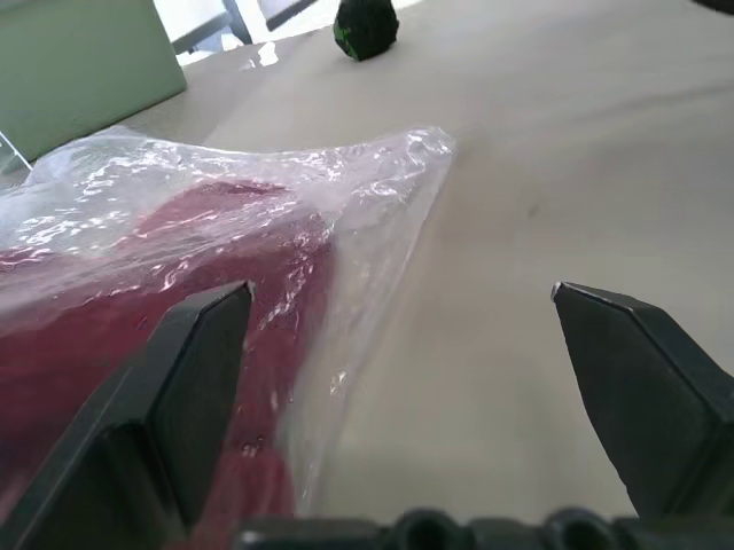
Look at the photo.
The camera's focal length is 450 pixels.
Between the point at (427, 21) and the point at (291, 425), the one closer to the camera is the point at (291, 425).
The distance between the lens and the point at (182, 101) is 0.46 meters.
Relative to the camera, the point at (387, 478) sits at a depth of 0.12 meters.
